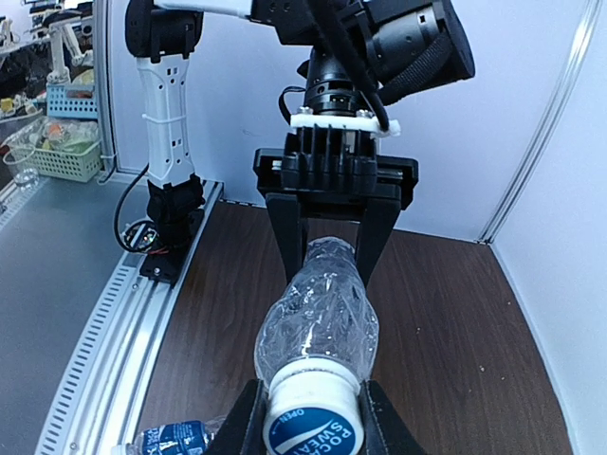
The distance from the camera to the point at <493, 218> is 77.2 cm.
From where the picture was taken, the point at <409, 28> is about 15.9 cm away.
The estimated depth of the point at <435, 276> from the camera is 63.0 cm.
Relative to the camera, the point at <539, 330> sits at a depth of 54.6 cm.
Between the point at <338, 364> and the point at <266, 253>, the one lying at greater depth is the point at <266, 253>.
